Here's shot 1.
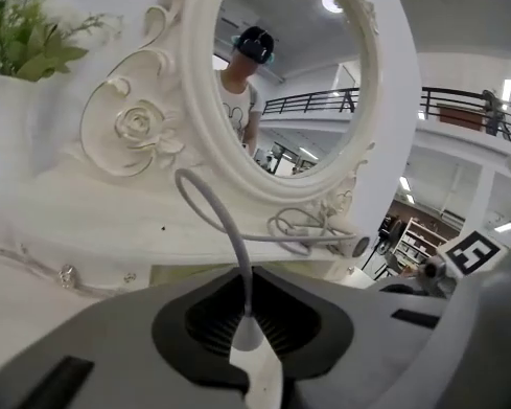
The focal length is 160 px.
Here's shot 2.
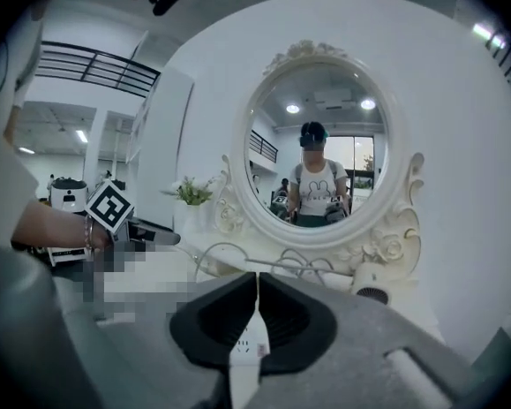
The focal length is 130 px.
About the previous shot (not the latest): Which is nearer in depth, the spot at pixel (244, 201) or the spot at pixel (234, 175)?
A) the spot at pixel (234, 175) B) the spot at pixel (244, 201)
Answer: A
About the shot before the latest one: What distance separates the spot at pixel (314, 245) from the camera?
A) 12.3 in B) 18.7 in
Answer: A
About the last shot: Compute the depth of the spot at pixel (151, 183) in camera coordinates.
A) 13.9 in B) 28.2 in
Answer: B
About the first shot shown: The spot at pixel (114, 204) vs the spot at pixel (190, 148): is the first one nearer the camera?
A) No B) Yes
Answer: B
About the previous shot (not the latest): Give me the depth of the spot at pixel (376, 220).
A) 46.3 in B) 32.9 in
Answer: B
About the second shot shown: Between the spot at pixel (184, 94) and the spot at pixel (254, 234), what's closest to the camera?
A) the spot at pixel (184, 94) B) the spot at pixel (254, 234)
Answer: B
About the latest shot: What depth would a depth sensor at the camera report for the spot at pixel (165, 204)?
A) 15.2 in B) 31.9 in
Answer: B
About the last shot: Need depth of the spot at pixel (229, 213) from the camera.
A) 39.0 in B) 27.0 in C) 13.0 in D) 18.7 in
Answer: D
